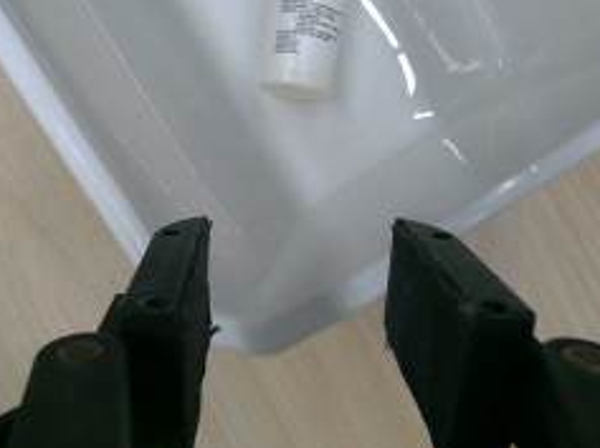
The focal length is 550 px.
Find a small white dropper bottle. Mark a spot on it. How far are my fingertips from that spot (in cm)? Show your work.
Where the fingertips would meet: at (288, 252), depth: about 11.2 cm
Small white dropper bottle: at (300, 36), depth: about 22.3 cm
Ahead = object depth - fingertip depth = 22.3 - 11.2 = 11.1 cm
Right of the fingertips: about 1.4 cm
Down from the fingertips: about -8.1 cm
Distance = sqrt(ahead^2 + right^2 + down^2) = sqrt(11.1^2 + 1.4^2 + (-8.1)^2) = 13.8 cm
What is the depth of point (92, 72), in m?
0.25
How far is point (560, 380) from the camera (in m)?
0.06
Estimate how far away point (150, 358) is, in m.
0.07
